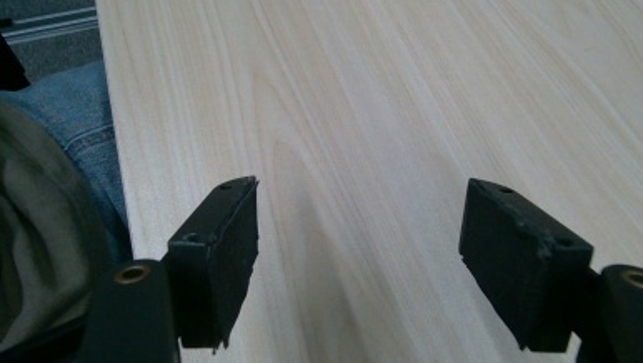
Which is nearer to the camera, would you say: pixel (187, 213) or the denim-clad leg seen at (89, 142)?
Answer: pixel (187, 213)
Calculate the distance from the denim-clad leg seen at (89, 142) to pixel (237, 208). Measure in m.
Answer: 0.235
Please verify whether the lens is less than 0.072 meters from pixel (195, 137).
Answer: No.
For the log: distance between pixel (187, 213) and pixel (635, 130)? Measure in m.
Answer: 0.210
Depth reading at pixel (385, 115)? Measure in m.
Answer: 0.171
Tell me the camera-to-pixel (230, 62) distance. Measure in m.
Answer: 0.181
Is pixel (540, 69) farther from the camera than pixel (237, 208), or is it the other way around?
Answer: pixel (540, 69)
